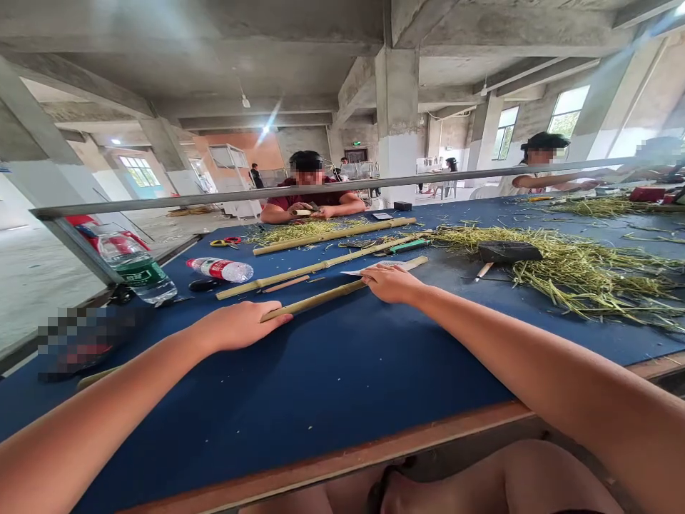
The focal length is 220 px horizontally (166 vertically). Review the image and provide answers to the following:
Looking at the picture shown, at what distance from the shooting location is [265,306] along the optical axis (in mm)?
381

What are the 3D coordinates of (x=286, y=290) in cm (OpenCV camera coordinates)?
(-12.6, 10.0, 51.5)

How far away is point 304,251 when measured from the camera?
29.42 inches

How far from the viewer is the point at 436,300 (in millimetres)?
323

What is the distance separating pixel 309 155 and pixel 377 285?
1.163 meters

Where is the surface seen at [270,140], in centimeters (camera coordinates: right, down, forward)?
(-237.2, -511.6, 748.9)

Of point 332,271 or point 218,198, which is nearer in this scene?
point 332,271

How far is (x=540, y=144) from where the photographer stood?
4.558 feet

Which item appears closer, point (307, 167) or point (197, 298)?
point (197, 298)

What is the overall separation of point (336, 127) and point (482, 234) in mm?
8629

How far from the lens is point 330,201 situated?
4.677 ft

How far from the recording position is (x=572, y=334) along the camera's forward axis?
0.303m

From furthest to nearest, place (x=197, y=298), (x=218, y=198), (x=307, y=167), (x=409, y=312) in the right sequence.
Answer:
(x=307, y=167) → (x=218, y=198) → (x=197, y=298) → (x=409, y=312)

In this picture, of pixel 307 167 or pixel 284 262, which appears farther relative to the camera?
pixel 307 167

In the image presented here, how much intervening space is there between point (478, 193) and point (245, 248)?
1.945m

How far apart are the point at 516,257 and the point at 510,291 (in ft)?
0.508

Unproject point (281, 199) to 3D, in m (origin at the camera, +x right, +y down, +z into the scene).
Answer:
(-0.348, -0.440, 1.314)

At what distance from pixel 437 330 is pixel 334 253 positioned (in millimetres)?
445

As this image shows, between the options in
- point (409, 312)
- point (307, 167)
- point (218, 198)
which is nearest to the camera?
point (409, 312)

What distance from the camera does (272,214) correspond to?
3.863ft

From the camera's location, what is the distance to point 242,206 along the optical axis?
5259mm

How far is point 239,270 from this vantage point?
22.05 inches

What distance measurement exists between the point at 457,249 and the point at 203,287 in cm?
68.3
